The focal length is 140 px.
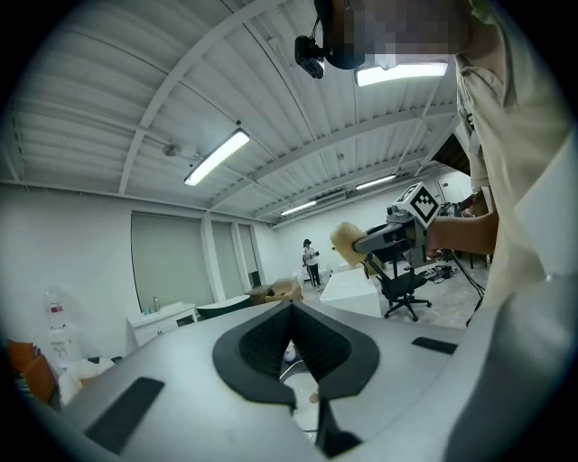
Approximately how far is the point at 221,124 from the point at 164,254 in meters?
2.397

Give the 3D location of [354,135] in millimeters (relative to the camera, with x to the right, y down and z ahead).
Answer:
(986, -1473, 1686)

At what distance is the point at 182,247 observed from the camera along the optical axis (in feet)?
7.817

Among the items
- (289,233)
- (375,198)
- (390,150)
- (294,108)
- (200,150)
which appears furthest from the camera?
(289,233)

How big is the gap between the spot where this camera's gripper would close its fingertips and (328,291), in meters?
1.906

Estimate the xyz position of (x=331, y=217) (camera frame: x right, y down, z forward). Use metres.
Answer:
(1.503, -0.566, 4.643)

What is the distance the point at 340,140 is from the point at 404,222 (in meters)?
2.181

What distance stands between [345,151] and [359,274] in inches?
95.29

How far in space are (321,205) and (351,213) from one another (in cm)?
106.2

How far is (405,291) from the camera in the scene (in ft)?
4.640

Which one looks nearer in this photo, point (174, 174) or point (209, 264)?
point (174, 174)

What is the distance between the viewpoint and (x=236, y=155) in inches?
81.88

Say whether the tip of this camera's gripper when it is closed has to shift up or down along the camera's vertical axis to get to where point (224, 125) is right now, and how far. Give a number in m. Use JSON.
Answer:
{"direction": "up", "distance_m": 1.499}

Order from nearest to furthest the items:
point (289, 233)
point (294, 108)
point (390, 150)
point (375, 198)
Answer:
point (294, 108), point (390, 150), point (375, 198), point (289, 233)

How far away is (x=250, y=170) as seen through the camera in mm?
2554

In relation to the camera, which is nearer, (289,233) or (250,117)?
(250,117)

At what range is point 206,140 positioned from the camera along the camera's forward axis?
158.9cm

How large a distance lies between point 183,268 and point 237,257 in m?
1.459

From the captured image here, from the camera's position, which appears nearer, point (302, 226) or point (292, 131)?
point (292, 131)

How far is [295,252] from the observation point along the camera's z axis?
200.81 inches

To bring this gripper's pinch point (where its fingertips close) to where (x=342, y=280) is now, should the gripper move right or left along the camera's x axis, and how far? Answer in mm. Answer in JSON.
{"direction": "right", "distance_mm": 854}

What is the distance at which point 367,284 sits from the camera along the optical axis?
63.61 inches

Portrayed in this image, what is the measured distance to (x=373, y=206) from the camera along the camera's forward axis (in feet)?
13.403

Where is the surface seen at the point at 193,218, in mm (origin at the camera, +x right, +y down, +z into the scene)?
(-2193, -330, 2764)

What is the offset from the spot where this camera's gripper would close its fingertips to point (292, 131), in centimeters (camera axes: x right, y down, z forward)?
(4.0, -162.6, 170.4)

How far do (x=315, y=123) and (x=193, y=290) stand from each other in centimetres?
373.5

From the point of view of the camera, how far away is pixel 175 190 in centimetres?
227.8
